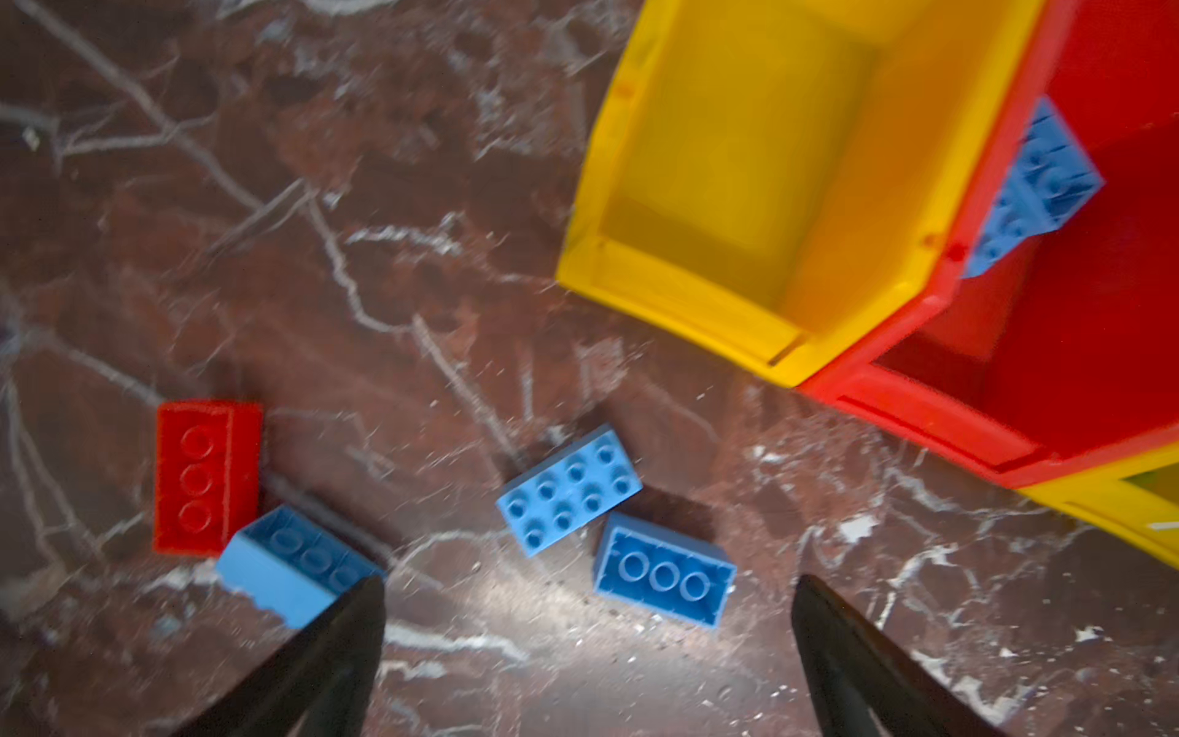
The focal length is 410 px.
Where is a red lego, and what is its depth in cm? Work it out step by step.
Pixel: (206, 475)
Endpoints: (206, 557), (210, 400)
Span in the image = √((210 − 206)² + (557 − 400)²) = 157 px
True span ≈ 6.8 cm
Depth = focal length × true span / span in the image = 410 × 6.8 / 157 = 17.8 cm
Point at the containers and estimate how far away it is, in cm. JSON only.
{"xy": [676, 300], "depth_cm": 17.7}
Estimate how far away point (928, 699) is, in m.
0.060
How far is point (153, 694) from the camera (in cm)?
21.4
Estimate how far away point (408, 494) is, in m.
0.215
